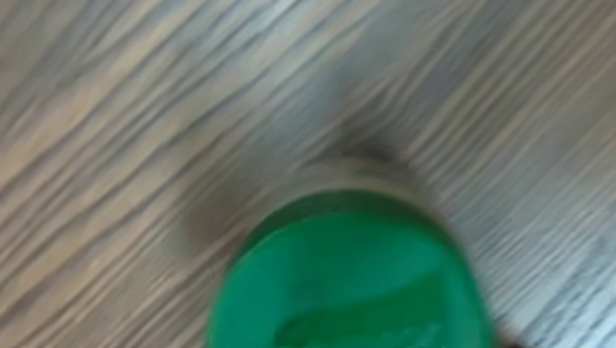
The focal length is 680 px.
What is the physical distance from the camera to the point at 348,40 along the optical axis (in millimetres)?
224

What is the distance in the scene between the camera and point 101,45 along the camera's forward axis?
0.230 meters

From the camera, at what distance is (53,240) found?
0.242m

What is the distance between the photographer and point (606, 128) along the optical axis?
22.2 centimetres

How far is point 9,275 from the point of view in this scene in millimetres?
245

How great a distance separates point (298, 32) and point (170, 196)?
69 millimetres

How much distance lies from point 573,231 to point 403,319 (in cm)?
11.5

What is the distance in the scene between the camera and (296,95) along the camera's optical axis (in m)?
0.228

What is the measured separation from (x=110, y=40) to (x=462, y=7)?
0.114m

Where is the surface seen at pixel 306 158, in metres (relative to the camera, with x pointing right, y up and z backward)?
(0.000, 0.005, -0.232)

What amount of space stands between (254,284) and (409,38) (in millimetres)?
116

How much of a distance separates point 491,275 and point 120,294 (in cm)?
12.8

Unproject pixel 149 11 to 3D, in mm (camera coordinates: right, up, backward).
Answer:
(-49, 51, -227)

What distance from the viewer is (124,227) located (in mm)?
239

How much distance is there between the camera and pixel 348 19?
0.223m

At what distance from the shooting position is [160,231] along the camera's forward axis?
239mm

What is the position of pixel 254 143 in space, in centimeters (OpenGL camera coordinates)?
(-1.7, 1.0, -23.2)

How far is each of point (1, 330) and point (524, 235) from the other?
0.183 m
